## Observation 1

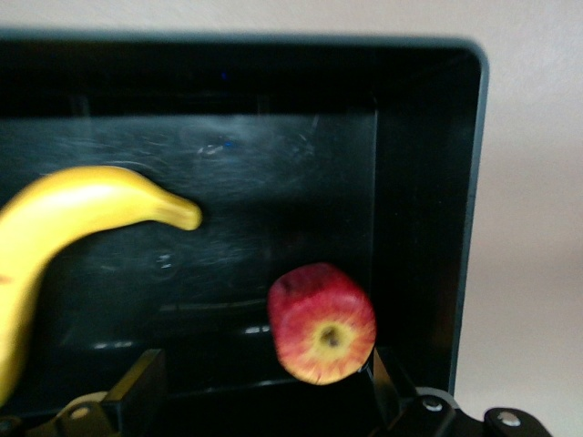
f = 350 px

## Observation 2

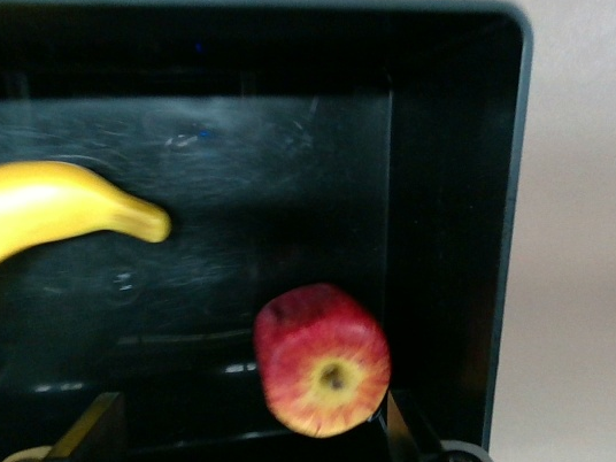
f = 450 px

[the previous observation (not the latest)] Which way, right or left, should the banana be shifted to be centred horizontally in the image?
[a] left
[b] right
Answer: b
